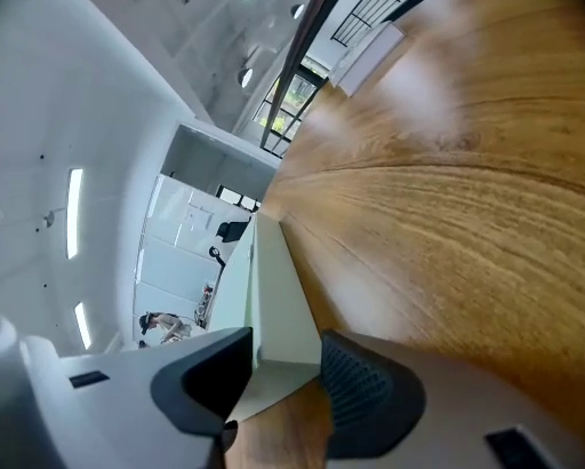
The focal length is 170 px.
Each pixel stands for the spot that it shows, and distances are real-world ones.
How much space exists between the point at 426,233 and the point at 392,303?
0.051 m

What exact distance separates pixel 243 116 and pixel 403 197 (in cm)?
607.8

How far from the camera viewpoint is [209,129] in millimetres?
2366

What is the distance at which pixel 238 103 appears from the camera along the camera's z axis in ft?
15.105

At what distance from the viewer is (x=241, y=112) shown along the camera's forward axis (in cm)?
474.0

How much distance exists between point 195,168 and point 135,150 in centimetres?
276.6

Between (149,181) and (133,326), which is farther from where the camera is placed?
(133,326)

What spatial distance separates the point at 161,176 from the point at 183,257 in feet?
4.899

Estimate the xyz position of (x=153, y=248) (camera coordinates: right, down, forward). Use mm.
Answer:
(-2572, 236, 2642)

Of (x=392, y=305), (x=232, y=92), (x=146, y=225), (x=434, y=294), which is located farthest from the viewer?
(x=232, y=92)

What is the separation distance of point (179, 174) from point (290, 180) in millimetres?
5297

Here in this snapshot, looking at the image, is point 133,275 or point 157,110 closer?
point 157,110

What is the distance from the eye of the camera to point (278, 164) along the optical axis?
2796 mm

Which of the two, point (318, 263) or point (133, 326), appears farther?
point (133, 326)

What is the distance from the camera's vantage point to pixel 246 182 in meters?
5.711

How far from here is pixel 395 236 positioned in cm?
11.9

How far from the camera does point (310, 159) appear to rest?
1.236 feet

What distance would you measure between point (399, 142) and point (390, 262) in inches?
4.57

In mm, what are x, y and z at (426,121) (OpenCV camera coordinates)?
(118, -100, 116)

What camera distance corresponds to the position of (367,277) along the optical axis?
0.129 meters

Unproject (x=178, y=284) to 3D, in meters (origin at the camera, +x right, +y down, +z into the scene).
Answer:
(-2.261, 0.972, 2.941)

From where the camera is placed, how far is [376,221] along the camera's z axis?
142mm

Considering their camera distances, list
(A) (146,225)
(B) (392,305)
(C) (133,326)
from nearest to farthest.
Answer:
(B) (392,305) → (A) (146,225) → (C) (133,326)
